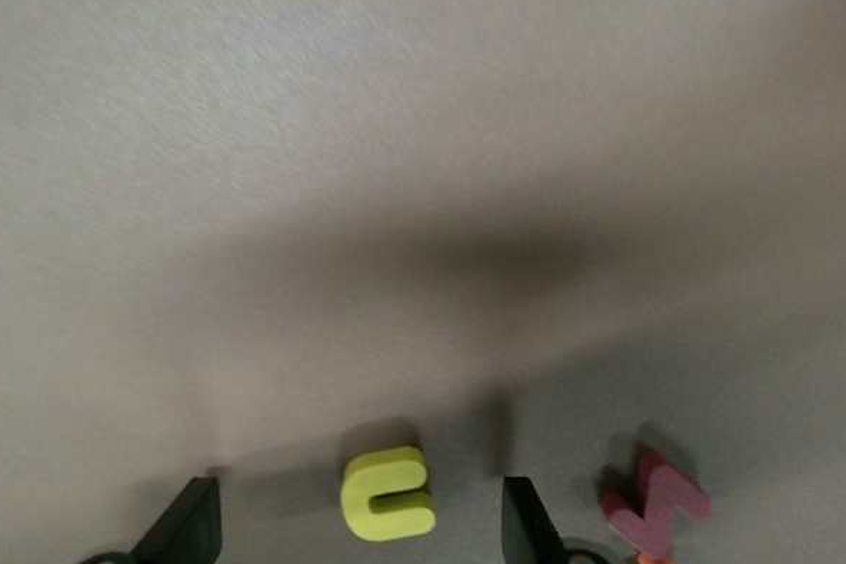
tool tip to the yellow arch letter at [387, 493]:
1.2 centimeters
